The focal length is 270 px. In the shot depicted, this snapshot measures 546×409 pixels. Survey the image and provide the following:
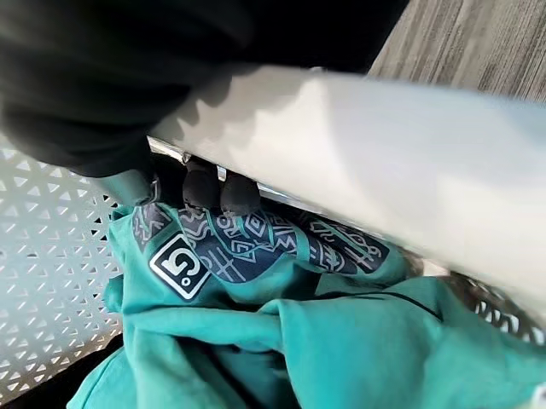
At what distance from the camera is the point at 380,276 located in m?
0.12

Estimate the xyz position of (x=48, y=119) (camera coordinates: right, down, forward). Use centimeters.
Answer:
(-5.1, -2.4, 6.5)

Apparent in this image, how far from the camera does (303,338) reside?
95mm

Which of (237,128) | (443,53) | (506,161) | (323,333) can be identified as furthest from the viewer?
(443,53)

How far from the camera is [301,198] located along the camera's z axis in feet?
0.25

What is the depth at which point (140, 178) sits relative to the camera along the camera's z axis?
0.10 m

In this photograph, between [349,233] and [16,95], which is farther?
[349,233]

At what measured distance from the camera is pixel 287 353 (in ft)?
0.31

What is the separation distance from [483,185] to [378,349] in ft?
0.24

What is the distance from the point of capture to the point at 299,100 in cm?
6.4

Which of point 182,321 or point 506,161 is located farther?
point 182,321

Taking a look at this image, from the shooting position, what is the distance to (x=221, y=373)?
0.337 feet

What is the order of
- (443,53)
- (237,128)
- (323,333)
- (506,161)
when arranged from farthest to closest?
(443,53) → (323,333) → (237,128) → (506,161)

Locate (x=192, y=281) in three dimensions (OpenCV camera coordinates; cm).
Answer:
(-2.8, 2.7, 11.2)

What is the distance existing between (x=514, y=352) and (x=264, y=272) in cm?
9.6

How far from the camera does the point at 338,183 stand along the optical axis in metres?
0.07

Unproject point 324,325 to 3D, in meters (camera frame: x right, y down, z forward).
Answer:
(0.024, 0.039, 0.098)

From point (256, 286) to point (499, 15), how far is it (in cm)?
90.3

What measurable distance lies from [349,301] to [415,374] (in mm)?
35

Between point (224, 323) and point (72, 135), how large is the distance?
7.9cm

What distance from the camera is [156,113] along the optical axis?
0.07 m

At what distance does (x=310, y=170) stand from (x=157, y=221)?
0.07 metres

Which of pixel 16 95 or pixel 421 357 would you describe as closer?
pixel 16 95
